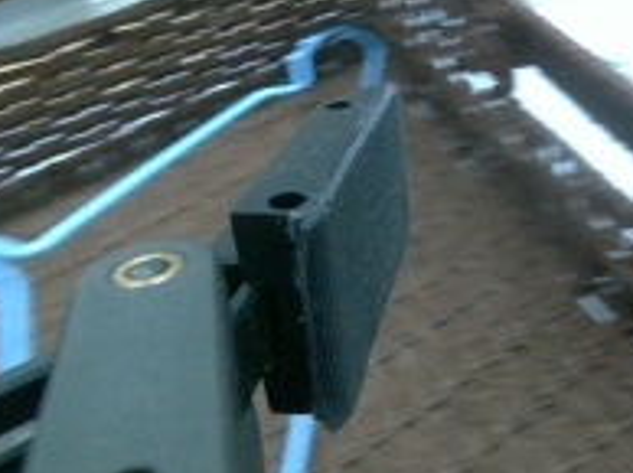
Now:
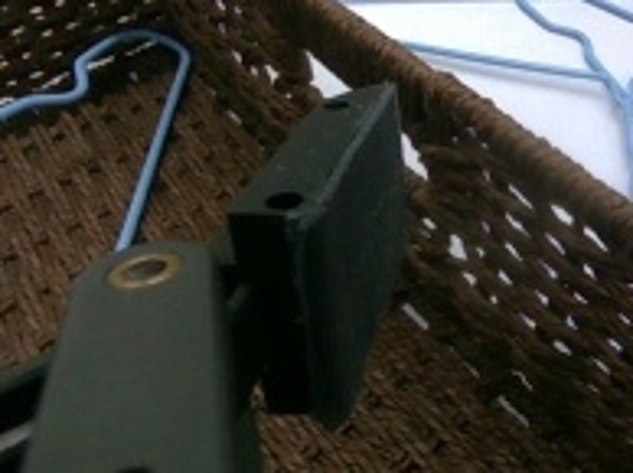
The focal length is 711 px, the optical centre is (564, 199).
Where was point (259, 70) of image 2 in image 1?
[460, 76]
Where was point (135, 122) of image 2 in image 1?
hidden
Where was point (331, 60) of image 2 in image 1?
[557, 80]
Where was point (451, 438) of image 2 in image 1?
out of view
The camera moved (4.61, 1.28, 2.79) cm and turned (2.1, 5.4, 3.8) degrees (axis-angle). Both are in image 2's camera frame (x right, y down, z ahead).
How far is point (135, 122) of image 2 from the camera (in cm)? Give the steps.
Match in image 1: hidden, so can't triangulate
Depth by eye ≈ 33.1 cm
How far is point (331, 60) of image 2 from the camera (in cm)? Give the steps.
Match in image 1: (557, 80)
Lens distortion: small
Corrected for the turn = (557, 80) rotated by (-2.1, -5.4, -3.8) degrees = (483, 109)
Shift in x = 483 − 331 = 152 px
Pixels from centre = 483 − 564 = -81 px
Depth = (focal length × move right − pixels from centre × move ahead) ÷ shift = (711 × 4.61 − (-81) × 2.79) ÷ 152 = (3277.71 − (-225.99)) ÷ 152 = 3503.7 ÷ 152 = 23.1 cm
